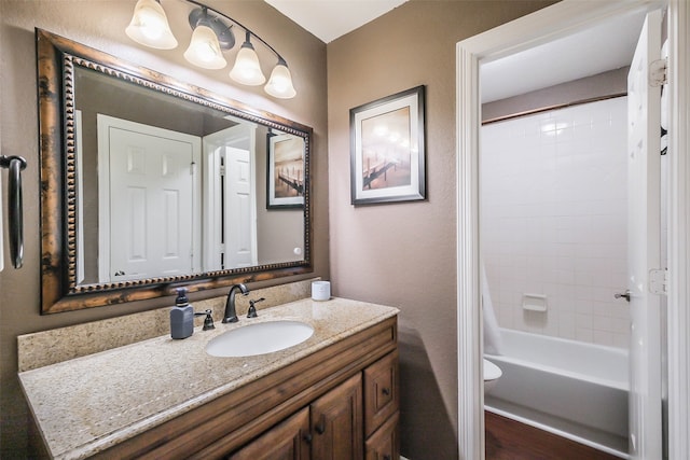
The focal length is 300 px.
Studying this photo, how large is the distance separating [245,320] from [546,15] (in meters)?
1.75

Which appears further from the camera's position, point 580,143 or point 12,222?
point 580,143

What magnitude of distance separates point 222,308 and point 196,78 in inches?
39.9

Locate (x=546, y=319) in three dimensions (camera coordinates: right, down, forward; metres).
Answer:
(1.69, 0.75, 2.51)

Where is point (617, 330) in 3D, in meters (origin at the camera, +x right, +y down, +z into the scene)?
(2.04, 0.75, 2.23)

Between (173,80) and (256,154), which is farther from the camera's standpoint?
(256,154)

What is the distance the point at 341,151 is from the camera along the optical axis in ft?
6.07

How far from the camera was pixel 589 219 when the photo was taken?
2.32 metres

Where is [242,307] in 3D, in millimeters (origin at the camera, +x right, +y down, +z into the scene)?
(-489, 369, 1416)

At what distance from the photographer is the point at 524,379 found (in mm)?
1996

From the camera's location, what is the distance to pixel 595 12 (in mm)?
1095

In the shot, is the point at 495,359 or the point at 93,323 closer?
the point at 93,323

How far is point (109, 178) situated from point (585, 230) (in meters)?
3.00

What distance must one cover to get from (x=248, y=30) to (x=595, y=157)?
2.57 m

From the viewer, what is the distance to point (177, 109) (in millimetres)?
1232

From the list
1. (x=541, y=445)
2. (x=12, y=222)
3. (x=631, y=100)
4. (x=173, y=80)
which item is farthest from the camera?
(x=541, y=445)

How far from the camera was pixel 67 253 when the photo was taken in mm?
951

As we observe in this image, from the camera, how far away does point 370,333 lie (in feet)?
4.22

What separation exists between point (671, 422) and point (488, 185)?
6.93 feet

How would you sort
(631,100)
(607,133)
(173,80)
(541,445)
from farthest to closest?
(607,133) > (541,445) > (631,100) > (173,80)

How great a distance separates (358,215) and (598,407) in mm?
1824

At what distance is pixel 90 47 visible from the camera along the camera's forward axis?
1.00 meters

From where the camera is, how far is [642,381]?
1.25 metres
